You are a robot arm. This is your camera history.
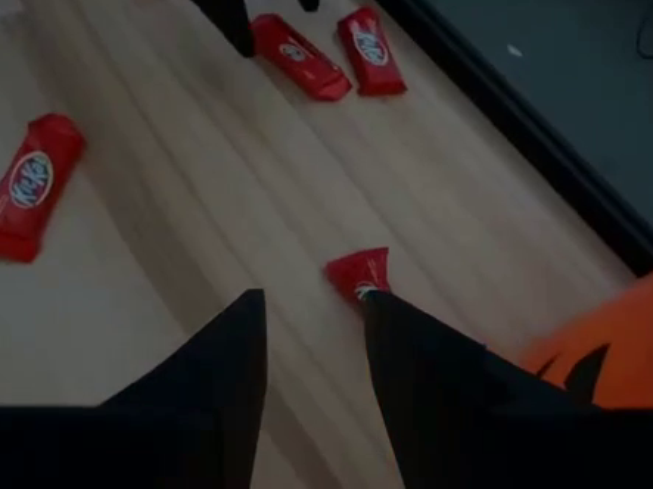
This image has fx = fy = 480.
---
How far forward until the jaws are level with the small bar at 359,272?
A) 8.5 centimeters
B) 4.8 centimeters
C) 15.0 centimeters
C
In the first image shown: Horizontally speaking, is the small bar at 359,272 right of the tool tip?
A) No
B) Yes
B
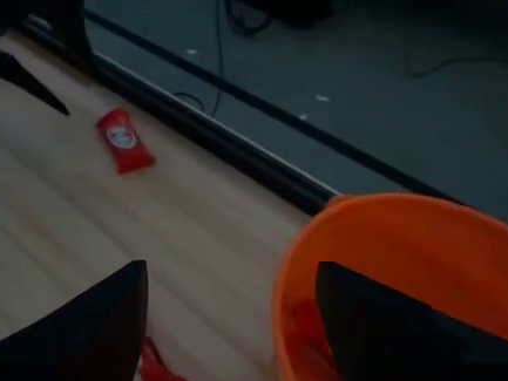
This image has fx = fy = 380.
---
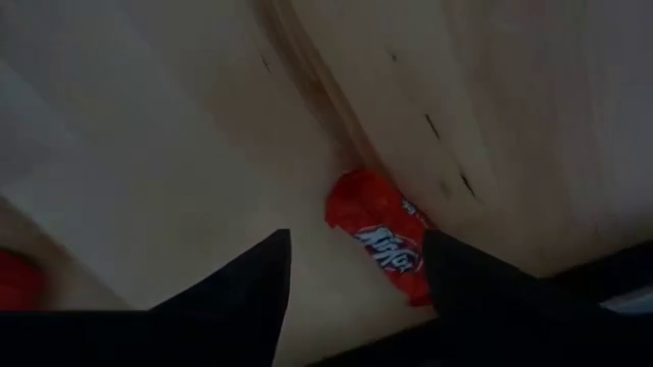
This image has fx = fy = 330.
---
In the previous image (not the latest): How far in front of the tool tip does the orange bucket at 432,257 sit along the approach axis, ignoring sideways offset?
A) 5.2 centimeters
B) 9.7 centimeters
B
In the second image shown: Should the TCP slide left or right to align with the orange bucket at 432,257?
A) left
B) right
B
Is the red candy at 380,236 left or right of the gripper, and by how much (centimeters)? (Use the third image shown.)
1.0 centimeters right
